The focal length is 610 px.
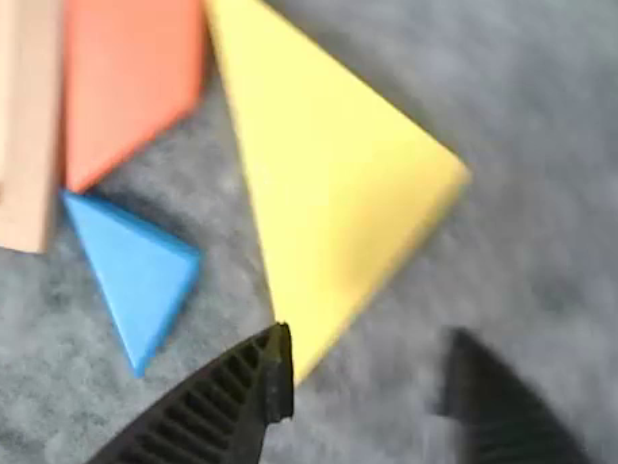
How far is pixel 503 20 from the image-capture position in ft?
0.462

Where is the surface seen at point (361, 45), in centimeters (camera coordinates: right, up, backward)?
(1.2, 4.3, -14.2)

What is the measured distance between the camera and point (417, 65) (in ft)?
0.471

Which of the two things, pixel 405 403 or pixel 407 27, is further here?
pixel 405 403

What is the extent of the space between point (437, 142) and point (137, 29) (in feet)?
0.233

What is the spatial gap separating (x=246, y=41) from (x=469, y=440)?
0.309 feet

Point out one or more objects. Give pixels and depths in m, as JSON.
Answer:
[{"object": "yellow triangle", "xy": [329, 183], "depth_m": 0.147}, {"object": "orange parallelogram", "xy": [133, 46], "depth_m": 0.133}, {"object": "light blue triangle", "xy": [141, 269], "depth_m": 0.147}]

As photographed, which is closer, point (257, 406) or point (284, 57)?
point (257, 406)

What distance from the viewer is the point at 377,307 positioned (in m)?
0.160

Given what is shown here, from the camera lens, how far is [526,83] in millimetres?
145

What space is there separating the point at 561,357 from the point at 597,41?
0.081 metres

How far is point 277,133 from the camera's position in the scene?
144 mm

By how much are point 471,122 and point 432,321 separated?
0.172 ft

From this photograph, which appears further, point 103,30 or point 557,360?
point 557,360

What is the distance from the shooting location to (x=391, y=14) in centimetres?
14.0

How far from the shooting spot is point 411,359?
16.5 cm

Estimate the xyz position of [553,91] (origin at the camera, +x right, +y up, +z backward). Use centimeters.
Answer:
(5.8, 3.3, -14.5)

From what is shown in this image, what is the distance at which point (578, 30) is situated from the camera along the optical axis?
0.142 m
